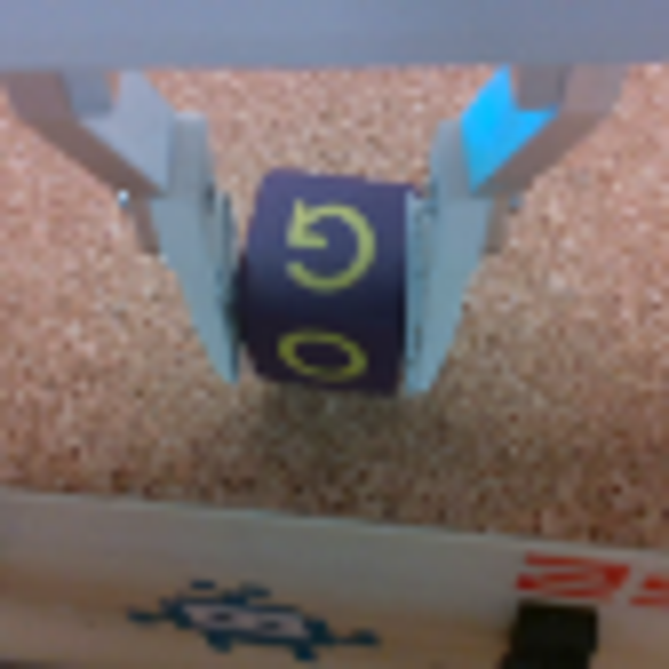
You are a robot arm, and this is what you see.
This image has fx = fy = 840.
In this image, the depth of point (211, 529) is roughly twenty-one centimetres.
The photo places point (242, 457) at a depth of twenty-one centimetres.
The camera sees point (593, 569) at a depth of twenty centimetres.
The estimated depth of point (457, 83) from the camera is twenty-eight centimetres.
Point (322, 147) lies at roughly twenty-seven centimetres from the camera.
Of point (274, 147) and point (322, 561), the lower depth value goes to point (322, 561).
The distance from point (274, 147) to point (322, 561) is thirteen centimetres.
